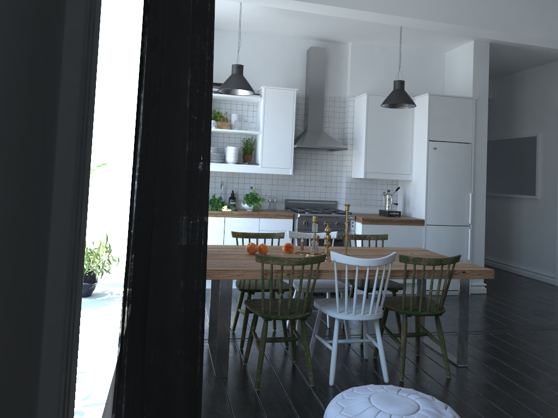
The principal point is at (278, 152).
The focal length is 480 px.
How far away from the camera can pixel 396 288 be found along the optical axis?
392cm

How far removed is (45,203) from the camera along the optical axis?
0.59 metres

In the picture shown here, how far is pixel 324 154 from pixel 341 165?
27 cm

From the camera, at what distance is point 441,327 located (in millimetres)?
3300

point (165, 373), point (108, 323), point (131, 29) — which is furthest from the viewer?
point (131, 29)

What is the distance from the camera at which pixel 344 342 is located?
3266mm

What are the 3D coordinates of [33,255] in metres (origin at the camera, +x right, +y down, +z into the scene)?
(-0.28, 0.12, 0.55)

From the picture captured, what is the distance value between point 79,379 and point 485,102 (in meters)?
5.76

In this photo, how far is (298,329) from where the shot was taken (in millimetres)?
3732

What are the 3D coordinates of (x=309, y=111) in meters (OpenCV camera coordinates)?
(0.39, -0.51, 6.03)

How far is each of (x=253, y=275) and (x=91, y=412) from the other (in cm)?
196

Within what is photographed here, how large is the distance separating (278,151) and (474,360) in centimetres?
304

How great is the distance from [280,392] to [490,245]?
6.05m

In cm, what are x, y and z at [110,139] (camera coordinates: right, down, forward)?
(-79, -6, 225)

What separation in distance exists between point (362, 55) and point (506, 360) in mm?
3935

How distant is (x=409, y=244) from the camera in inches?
219

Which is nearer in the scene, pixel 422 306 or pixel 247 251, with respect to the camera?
pixel 422 306

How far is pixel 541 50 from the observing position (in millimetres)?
6269

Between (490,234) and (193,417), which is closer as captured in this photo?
(193,417)

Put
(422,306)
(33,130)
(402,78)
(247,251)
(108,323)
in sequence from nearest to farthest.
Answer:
1. (33,130)
2. (108,323)
3. (422,306)
4. (247,251)
5. (402,78)

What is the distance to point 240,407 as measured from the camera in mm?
2693

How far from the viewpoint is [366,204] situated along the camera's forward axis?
6.21 m

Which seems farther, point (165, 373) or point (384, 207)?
point (384, 207)
